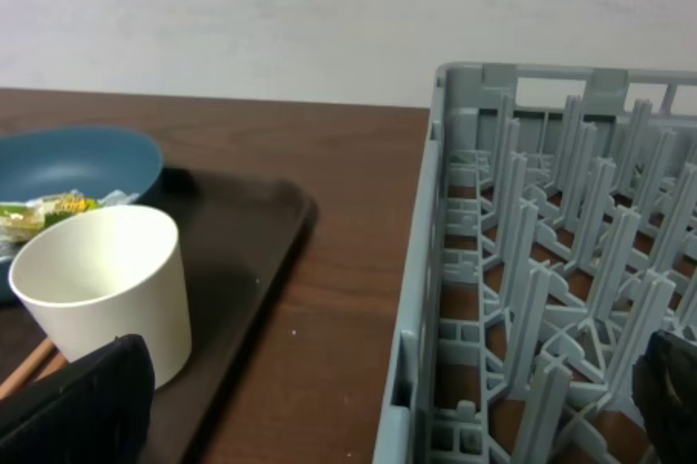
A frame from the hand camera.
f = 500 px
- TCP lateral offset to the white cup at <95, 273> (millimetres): 160 left
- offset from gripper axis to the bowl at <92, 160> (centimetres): 26.1 left, 8.0 down
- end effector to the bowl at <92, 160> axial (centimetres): 33.6
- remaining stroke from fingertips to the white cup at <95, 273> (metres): 0.156
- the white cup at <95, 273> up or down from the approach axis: down
